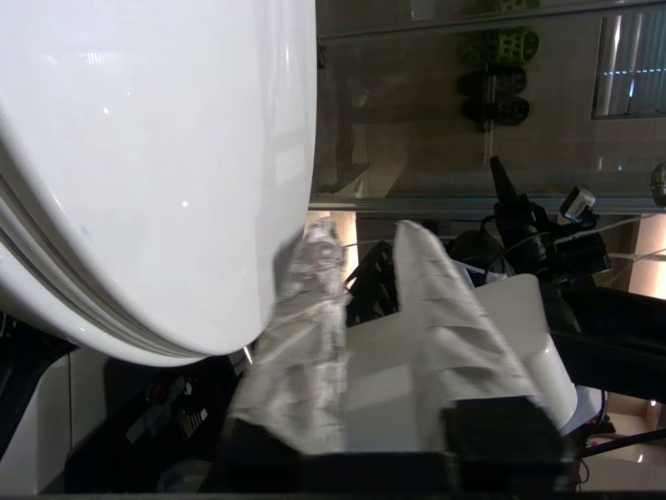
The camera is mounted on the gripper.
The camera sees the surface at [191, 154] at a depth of 0.278 m.
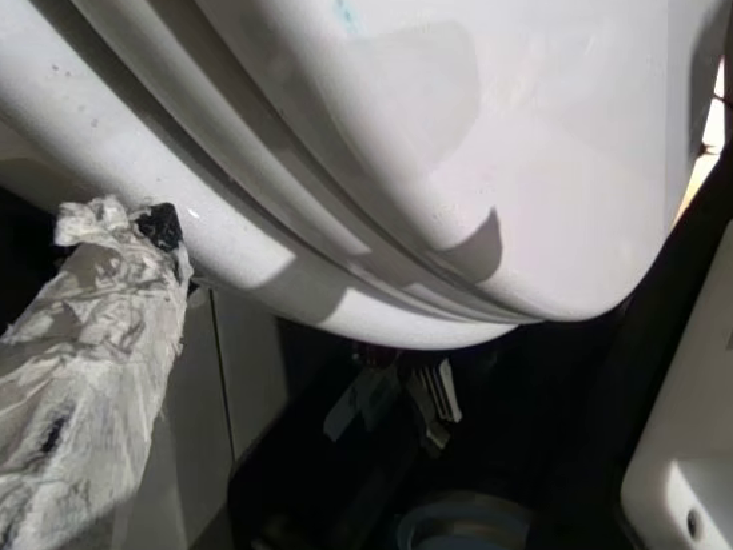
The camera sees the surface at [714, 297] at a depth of 0.389 m.
